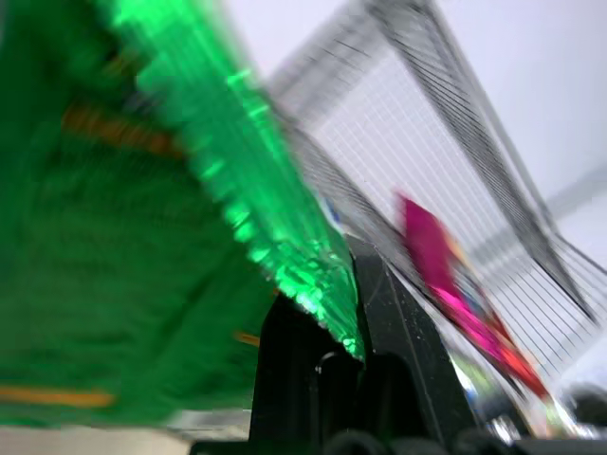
What's the z-distance of the spot at pixel (371, 327) from the camera?
1: 11.2 centimeters
2: 6.3 centimeters
3: 3.5 centimeters
4: 2.0 centimeters
2: 6.3 centimeters
is the spot at pixel (354, 306) closer than 4.7 centimeters to the camera
1: No
2: Yes
1: No
Looking at this photo, what's the depth of the spot at pixel (403, 313)?
1: 6.8 centimeters
2: 13.2 centimeters
1: 6.8 centimeters
distance camera the spot at pixel (415, 347)
1: 4.4 centimeters
2: 3.1 centimeters
3: 6.3 centimeters
4: 2.1 centimeters
3: 6.3 centimeters
What's the depth to the spot at pixel (322, 293)?
1: 3.4 centimeters
2: 6.5 centimeters
2: 6.5 centimeters
I need the actual distance from the spot at pixel (403, 313) to the spot at pixel (354, 306), not the on-screen one. Answer in centimeters.
0.9 centimeters
I'd like the distance from the camera to the spot at pixel (267, 354).
1: 3.4 centimeters
2: 6.6 centimeters
2: 6.6 centimeters
